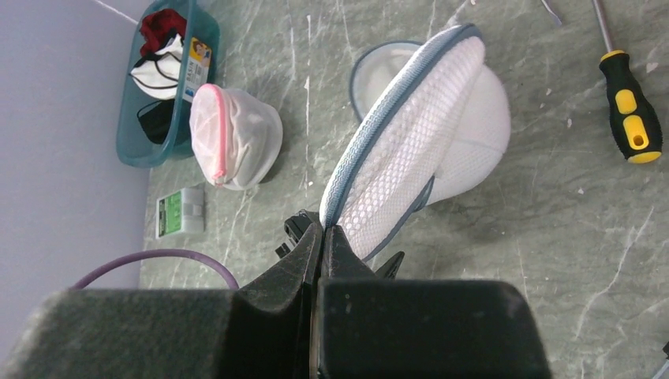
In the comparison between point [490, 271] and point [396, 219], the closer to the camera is point [396, 219].
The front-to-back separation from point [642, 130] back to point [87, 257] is 17.6 inches.
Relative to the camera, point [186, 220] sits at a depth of 24.8 inches.
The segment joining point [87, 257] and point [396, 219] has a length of 31.6 inches.
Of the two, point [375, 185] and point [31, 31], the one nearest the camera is point [375, 185].
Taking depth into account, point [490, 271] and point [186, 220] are 20.5 inches apart.
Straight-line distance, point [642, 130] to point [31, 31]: 39.4 inches.
